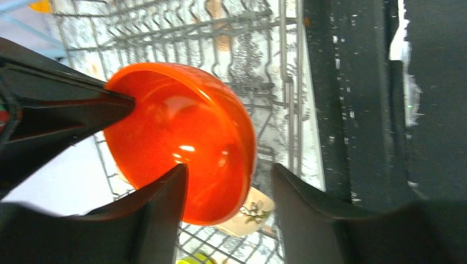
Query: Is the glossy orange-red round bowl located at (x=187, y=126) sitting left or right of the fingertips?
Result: I'd say left.
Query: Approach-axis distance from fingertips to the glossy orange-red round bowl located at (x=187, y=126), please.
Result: 38 millimeters in the pointing direction.
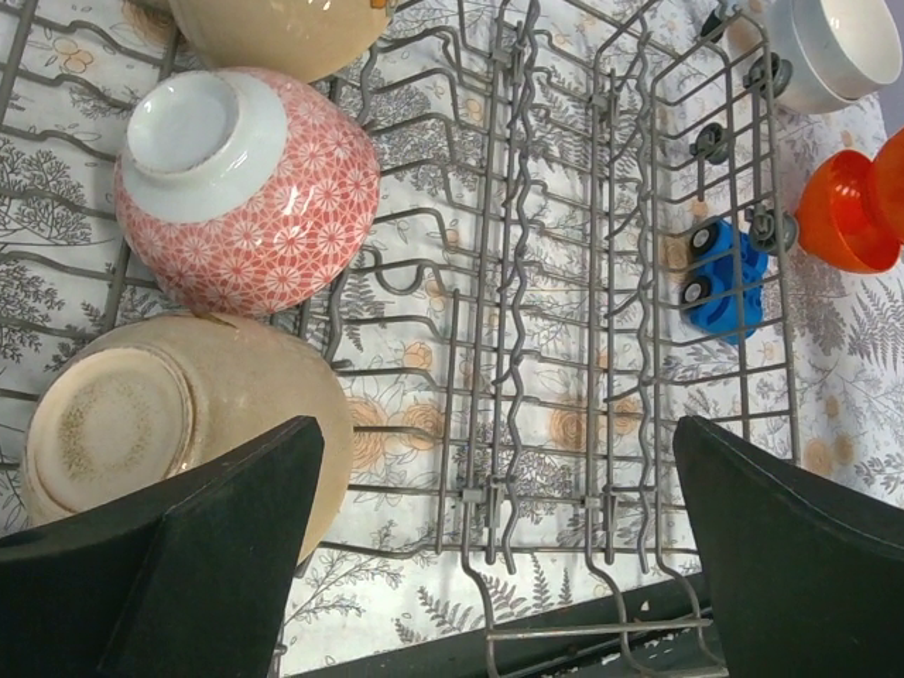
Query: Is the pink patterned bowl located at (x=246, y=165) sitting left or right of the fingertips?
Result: I'd say left.
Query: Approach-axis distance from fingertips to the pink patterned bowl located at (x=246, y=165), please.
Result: 116 millimeters in the pointing direction.
